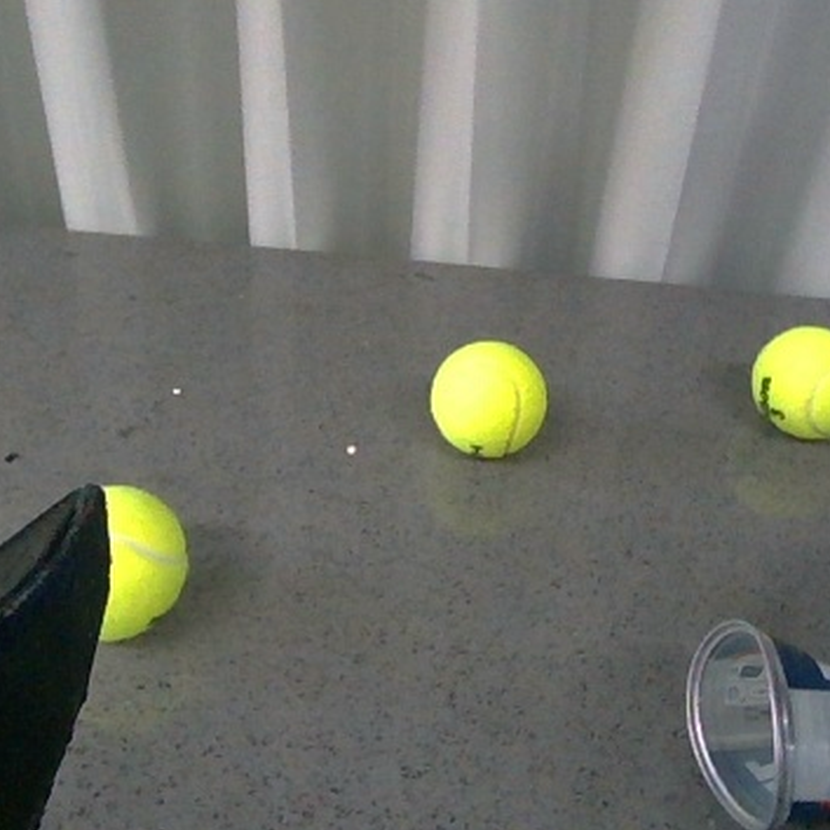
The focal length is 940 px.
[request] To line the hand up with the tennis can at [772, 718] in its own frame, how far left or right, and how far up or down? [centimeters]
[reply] right by 12.5 centimeters / down by 21.7 centimeters
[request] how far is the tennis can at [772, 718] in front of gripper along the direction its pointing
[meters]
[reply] roughly 0.140 meters
